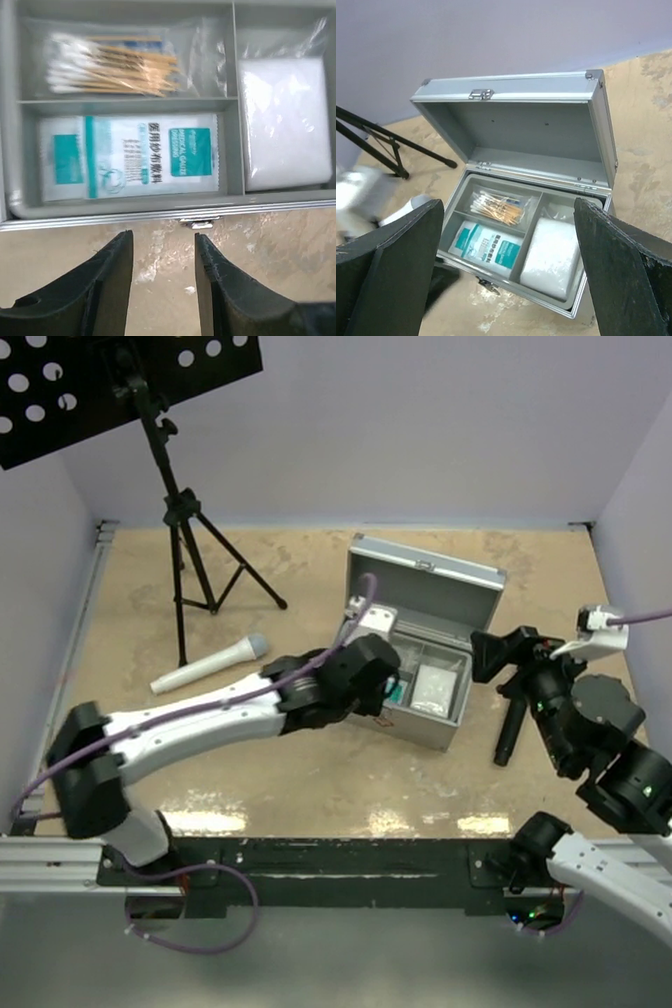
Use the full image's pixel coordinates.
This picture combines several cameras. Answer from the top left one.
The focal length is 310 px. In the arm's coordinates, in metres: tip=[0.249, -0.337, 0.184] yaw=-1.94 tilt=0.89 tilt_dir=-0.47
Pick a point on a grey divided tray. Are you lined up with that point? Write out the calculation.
Grey divided tray: at (232, 99)
Where the gripper would land if lowered vertically: (149, 220)
Error right in the image ≈ 0.051 m
Error up in the image ≈ 0.089 m
Image right, in the arm's axes = (cos(yaw), sin(yaw)) = (cos(-1.94), sin(-1.94)) = (-0.361, -0.933)
Image up, in the arm's axes = (-sin(yaw), cos(yaw)) = (0.933, -0.361)
Move = error right * image right + error up * image up = 0.051 * (-0.361, -0.933) + 0.089 * (0.933, -0.361) = (0.065, -0.080) m
Goal = tip + move = (0.249, -0.337) + (0.065, -0.080) = (0.314, -0.417) m
Distance to move = sqrt(0.065^2 + (-0.080)^2) = 0.103 m
Lined up (within 0.02 m)? 0.103 >= 0.02, so no
